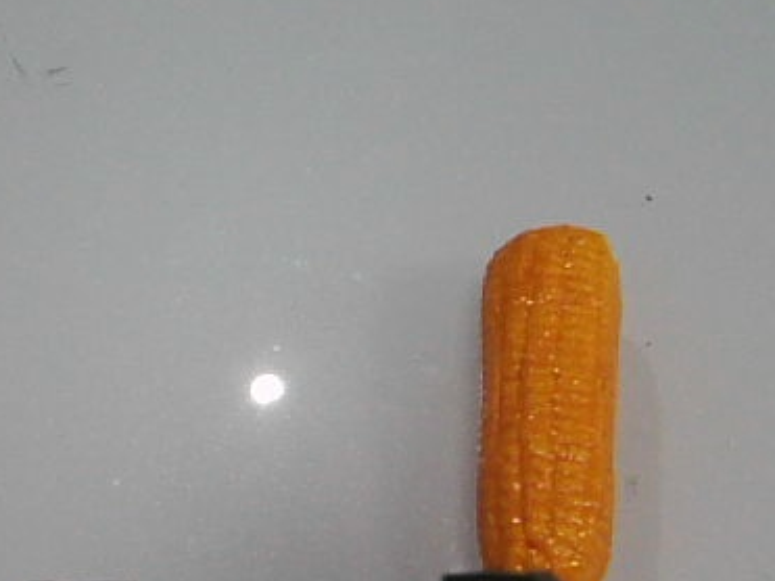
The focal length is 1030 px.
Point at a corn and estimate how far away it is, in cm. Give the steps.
Location: (550, 287)
Edges: (482, 409), (614, 412)
Span in the image = sqrt((614 - 482)^2 + (412 - 409)^2) = 132 px
Actual span ≈ 3.8 cm
Distance from the camera = focal length * actual span / span in the image = 1030 * 3.8 / 132 = 29.7 cm
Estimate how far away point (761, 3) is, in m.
0.423
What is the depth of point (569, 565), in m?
0.286
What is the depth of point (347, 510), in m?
0.344
